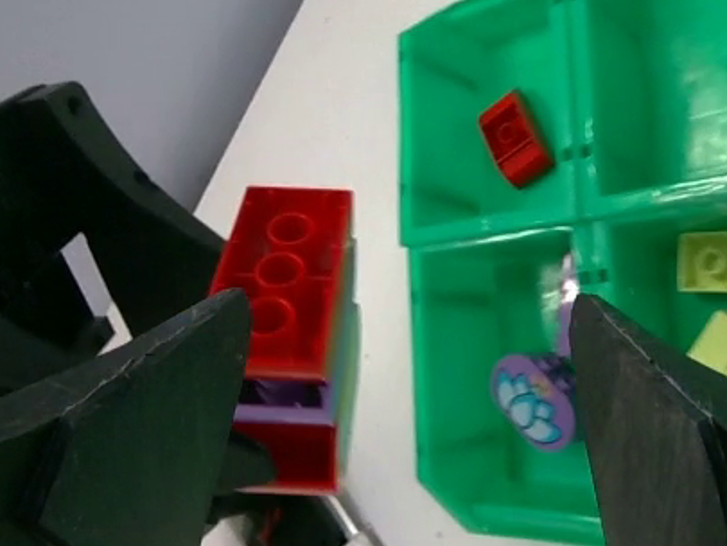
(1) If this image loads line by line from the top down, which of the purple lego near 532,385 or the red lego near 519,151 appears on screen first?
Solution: the red lego
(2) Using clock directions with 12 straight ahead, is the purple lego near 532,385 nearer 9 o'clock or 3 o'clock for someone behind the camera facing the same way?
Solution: 3 o'clock
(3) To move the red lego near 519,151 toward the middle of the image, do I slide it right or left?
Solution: left
